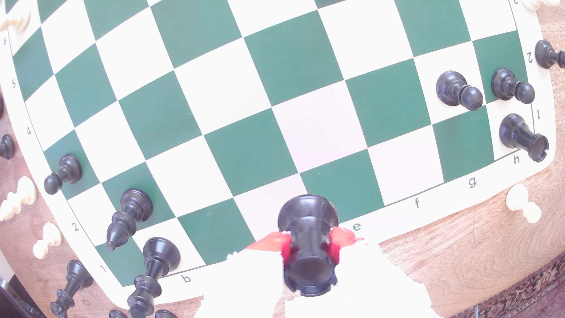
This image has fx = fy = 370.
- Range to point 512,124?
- around 6.7 inches
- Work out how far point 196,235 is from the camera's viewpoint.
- around 7.9 inches
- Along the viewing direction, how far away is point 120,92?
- around 6.6 inches
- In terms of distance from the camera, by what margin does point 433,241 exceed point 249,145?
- around 1.1 inches
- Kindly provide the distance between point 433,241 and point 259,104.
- around 5.3 inches
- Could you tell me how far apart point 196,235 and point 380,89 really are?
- around 5.1 inches
